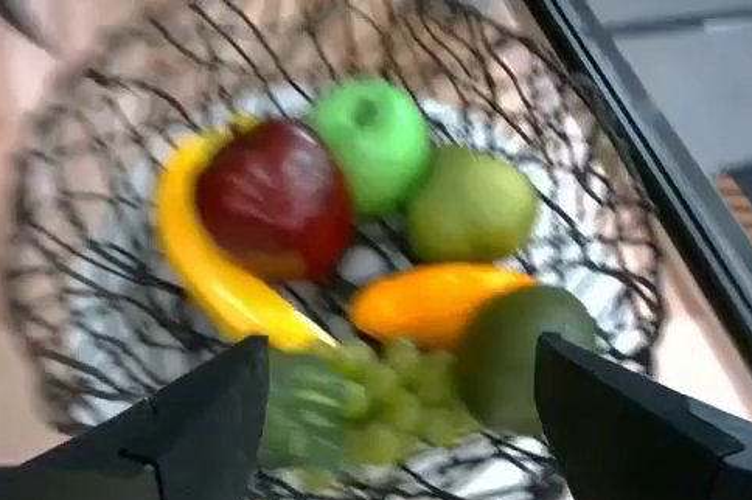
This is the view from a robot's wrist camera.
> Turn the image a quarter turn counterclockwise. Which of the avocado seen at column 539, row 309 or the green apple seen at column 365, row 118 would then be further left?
the green apple
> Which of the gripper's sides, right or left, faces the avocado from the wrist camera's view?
right
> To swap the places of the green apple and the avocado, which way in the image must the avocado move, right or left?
left
